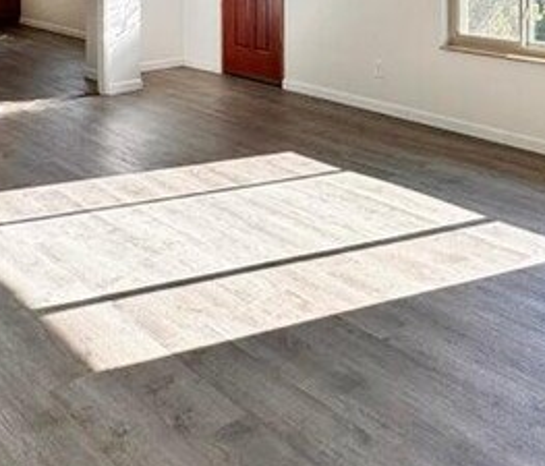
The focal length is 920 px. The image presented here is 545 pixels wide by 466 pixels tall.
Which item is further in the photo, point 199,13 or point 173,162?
point 199,13

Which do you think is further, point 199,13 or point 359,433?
point 199,13

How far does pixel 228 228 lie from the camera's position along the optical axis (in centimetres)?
456

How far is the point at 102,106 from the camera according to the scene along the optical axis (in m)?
7.60

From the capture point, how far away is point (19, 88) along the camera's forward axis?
8337mm

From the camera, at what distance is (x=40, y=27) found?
1262 cm

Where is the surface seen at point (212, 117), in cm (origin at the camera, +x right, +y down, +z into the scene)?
(-47, -92, 721)

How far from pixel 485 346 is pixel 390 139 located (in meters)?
3.35

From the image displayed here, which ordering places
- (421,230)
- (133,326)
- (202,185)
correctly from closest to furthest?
(133,326), (421,230), (202,185)

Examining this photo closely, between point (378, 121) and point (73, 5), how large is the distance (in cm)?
626

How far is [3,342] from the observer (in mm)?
3308

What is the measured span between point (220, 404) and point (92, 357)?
0.56m

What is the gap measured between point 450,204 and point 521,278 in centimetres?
111

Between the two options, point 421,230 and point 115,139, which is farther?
point 115,139

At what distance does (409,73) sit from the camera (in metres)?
6.97

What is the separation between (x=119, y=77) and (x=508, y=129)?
3639 millimetres

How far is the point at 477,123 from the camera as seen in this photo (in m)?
6.48

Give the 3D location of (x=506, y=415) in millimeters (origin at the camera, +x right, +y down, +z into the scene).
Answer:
(706, 545, 2800)

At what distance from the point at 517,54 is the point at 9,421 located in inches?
178

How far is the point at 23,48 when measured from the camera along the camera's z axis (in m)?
10.8

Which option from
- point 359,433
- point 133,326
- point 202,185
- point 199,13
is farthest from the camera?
point 199,13

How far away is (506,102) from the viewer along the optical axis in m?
6.22

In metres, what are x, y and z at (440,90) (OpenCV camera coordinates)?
(1.24, -1.06, 6.72)
